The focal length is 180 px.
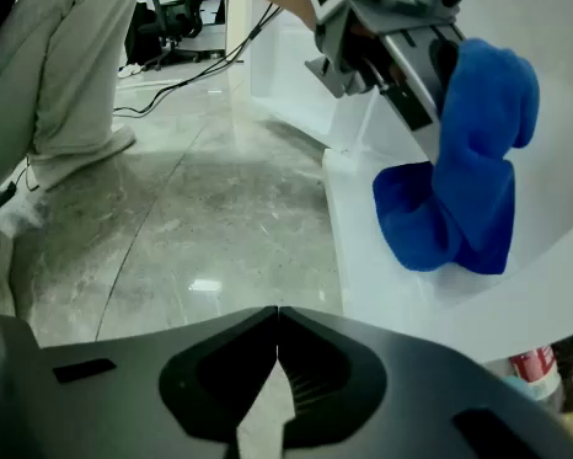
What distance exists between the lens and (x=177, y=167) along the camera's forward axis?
297 millimetres

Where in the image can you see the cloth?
[466,174]

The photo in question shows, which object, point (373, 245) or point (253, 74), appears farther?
point (253, 74)

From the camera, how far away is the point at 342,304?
0.195 meters

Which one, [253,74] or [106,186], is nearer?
[106,186]

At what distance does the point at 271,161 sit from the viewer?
1.088ft

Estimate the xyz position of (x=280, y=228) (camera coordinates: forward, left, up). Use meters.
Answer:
(0.244, 0.007, 0.002)

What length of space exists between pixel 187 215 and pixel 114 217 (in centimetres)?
12.3

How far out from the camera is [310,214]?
10.38 inches

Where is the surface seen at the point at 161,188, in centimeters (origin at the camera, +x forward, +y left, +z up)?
(26.2, 20.4, 6.5)

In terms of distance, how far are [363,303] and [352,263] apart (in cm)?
3.9

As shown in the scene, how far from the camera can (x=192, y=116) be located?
1.483 ft

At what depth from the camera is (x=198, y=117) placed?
0.447 metres

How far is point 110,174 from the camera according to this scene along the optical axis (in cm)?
26.9

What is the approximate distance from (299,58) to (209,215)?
0.356m

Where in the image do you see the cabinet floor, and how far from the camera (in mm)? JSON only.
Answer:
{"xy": [370, 252], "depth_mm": 176}

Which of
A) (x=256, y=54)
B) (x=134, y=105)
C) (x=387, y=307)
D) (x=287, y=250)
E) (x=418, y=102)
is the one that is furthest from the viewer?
(x=134, y=105)

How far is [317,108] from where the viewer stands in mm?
317

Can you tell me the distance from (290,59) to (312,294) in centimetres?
44.0
